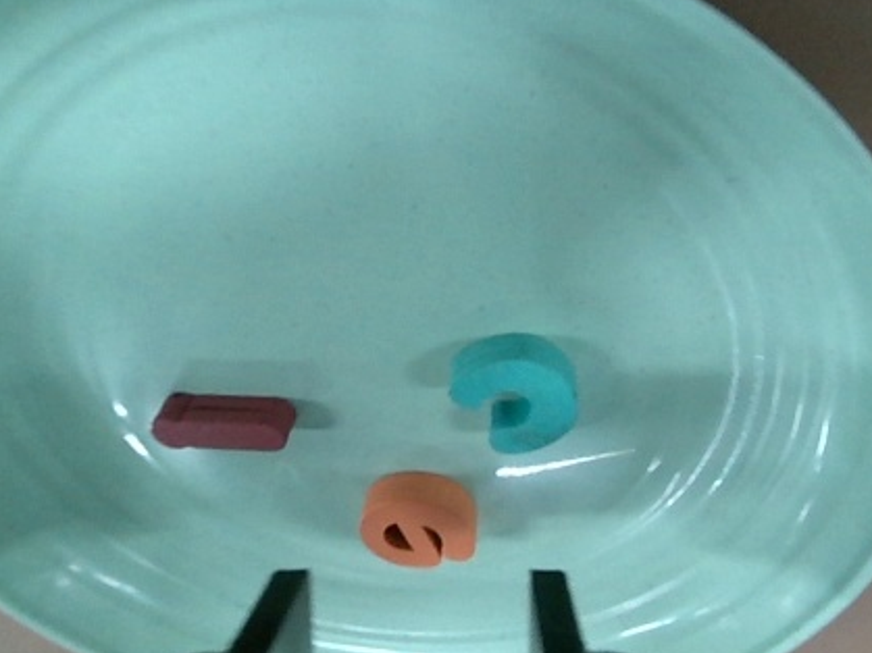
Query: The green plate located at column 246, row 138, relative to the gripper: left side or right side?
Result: left
